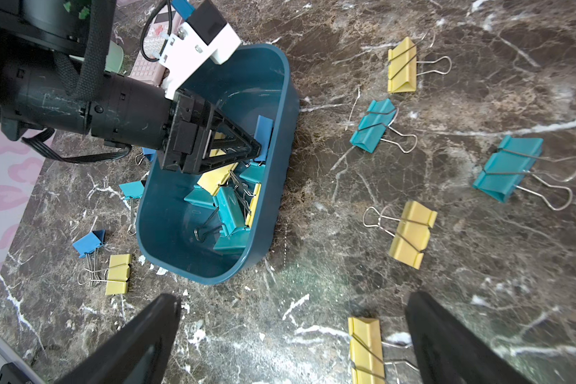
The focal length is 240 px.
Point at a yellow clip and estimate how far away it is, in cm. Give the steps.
Pixel: (402, 55)
Edge pixels: (401, 91), (403, 41)
Apparent size = √((403 - 401)² + (91 - 41)²) = 50 px
True size ≈ 5.2 cm
Distance from the camera = focal length · true size / apparent size = 240 · 5.2 / 50 = 25.0 cm
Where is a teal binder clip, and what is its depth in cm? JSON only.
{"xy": [375, 122], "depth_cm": 24.3}
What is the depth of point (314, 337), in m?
0.235
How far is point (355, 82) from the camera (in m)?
0.288
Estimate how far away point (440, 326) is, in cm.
7.5
